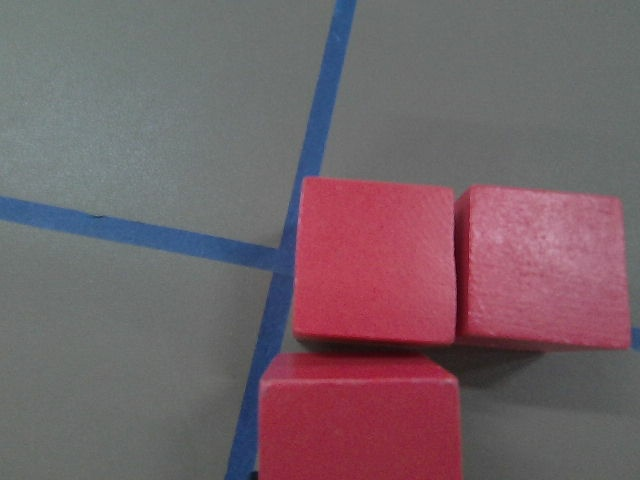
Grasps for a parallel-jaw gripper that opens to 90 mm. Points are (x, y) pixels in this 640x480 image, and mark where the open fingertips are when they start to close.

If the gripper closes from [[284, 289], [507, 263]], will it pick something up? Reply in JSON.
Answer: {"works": false, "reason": "finger_hits_object"}

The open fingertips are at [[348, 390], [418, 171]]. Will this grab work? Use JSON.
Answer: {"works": true}

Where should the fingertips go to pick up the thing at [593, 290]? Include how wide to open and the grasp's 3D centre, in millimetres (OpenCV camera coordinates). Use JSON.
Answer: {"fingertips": [[435, 183], [438, 379]], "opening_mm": 74, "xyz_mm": [44, 13, 174]}

